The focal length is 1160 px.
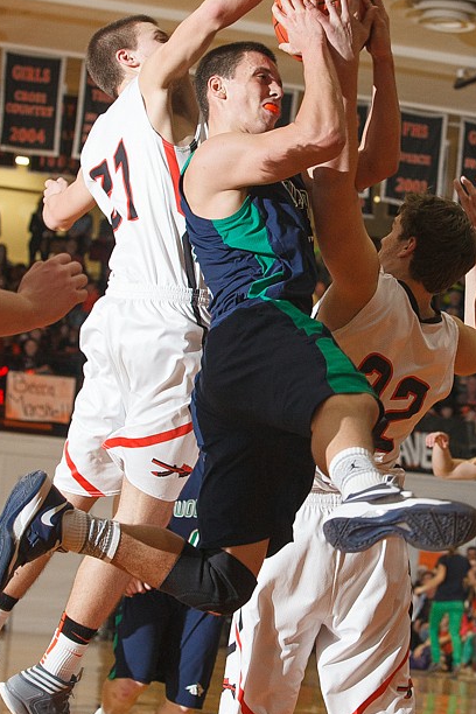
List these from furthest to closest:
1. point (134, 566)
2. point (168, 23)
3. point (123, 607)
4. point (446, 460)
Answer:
1. point (168, 23)
2. point (446, 460)
3. point (123, 607)
4. point (134, 566)

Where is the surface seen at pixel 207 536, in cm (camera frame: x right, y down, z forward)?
(-10, 57, 365)

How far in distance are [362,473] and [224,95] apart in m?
1.51

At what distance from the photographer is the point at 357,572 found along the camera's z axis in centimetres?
405

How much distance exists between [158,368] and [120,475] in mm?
518

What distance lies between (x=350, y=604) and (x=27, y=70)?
12.5 metres

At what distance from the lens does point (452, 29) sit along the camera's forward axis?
1433cm

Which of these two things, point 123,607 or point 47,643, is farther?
point 47,643

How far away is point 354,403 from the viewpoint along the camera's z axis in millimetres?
3231

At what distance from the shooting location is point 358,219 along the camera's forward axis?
3.77 m

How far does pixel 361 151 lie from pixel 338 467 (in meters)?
1.53

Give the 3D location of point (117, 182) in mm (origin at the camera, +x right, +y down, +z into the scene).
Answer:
(-491, -709, 4701)

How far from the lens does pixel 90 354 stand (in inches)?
186

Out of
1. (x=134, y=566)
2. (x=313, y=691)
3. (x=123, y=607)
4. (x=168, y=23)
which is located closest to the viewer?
(x=134, y=566)

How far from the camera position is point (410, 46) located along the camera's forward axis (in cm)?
1521

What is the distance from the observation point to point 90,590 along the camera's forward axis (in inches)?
171

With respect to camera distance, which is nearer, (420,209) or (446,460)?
(420,209)

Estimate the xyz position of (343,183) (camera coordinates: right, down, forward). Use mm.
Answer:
(350, -574, 3833)

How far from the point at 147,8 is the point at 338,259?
11.2 metres

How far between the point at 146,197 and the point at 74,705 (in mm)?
4953

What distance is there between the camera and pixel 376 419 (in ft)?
10.8

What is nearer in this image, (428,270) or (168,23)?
(428,270)

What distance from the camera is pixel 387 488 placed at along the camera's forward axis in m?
3.07
